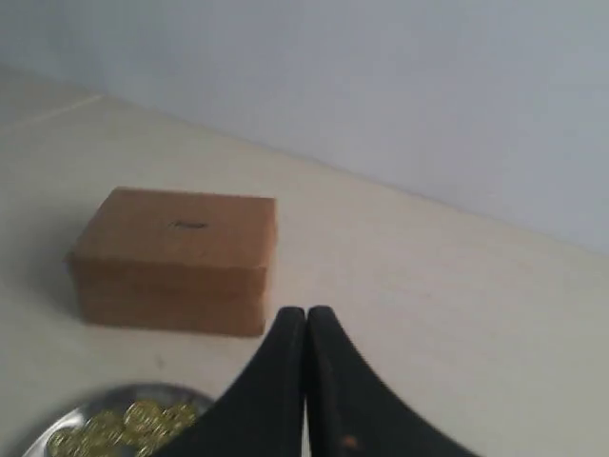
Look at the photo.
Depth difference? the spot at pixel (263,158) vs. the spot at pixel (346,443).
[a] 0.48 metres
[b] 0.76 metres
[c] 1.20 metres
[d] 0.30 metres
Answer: [b]
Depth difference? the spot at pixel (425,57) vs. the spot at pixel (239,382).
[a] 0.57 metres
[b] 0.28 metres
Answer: [a]
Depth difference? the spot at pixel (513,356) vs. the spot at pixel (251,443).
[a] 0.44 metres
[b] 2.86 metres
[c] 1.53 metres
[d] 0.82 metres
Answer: [a]
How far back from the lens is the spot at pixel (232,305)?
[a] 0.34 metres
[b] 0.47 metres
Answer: [b]
